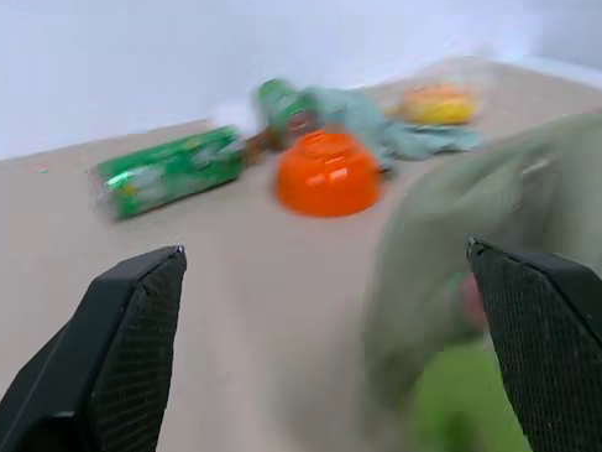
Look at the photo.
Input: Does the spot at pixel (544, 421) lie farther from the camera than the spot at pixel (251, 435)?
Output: No
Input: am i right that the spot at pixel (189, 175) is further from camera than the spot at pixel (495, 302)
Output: Yes
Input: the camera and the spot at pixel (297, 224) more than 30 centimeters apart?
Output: Yes
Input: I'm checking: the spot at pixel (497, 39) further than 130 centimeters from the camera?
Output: No
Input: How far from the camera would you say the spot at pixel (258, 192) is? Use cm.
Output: 48.8
